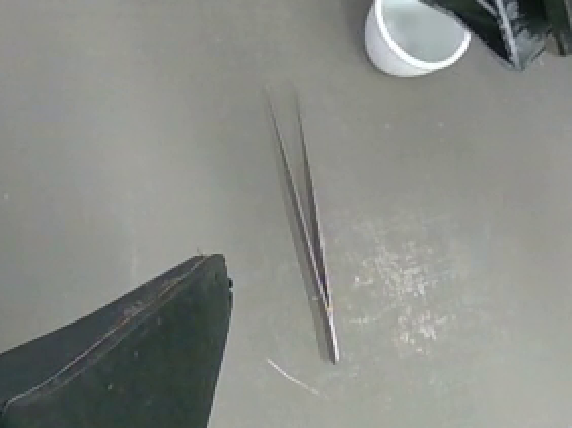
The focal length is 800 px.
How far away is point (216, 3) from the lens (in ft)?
1.139

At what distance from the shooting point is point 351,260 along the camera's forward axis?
35.6cm

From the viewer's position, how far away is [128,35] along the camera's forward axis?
0.337 meters

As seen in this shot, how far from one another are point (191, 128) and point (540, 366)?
0.200m

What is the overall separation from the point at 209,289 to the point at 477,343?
0.255 metres

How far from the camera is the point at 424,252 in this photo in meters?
0.366

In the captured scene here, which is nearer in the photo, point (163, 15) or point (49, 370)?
point (49, 370)

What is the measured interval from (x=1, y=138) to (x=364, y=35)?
158 mm

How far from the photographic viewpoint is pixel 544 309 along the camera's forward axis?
38.1 cm

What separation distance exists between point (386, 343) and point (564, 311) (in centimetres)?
9.8

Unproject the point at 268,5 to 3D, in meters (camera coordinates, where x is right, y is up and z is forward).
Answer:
(-0.007, 0.093, 0.354)

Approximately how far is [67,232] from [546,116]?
9.09 inches

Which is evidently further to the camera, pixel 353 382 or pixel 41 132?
pixel 353 382

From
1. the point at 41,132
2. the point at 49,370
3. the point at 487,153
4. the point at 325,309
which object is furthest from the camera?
the point at 487,153

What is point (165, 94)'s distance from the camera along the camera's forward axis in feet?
1.113

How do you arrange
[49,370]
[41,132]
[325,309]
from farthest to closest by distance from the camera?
[325,309] > [41,132] > [49,370]

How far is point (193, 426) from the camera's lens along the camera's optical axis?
0.443ft

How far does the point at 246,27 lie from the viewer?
350 mm

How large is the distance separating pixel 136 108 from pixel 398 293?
13.8cm

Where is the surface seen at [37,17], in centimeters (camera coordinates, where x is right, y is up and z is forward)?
(-9.6, 7.7, 32.8)

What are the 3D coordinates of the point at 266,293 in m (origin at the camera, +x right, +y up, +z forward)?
(-0.007, -0.033, 0.345)

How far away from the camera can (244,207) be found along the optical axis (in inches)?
13.59

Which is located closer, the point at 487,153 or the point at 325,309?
the point at 325,309
